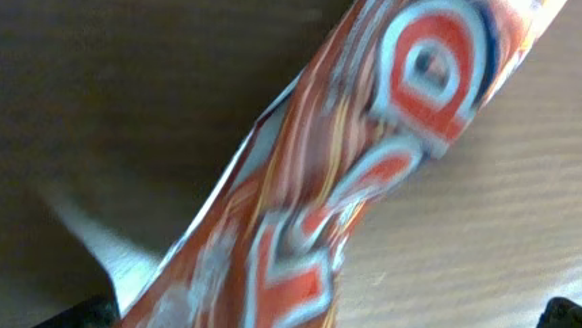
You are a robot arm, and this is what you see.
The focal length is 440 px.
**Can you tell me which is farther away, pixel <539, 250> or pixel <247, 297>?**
pixel <539, 250>

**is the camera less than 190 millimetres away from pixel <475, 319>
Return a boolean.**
true

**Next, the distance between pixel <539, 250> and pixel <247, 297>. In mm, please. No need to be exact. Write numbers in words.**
one hundred twenty-five millimetres

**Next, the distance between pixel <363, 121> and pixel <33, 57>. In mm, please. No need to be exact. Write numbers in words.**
sixty-one millimetres

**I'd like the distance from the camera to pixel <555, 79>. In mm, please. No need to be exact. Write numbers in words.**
one hundred thirty-four millimetres

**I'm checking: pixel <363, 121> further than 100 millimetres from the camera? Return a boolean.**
false

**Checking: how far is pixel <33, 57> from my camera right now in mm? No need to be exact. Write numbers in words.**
eighty-two millimetres

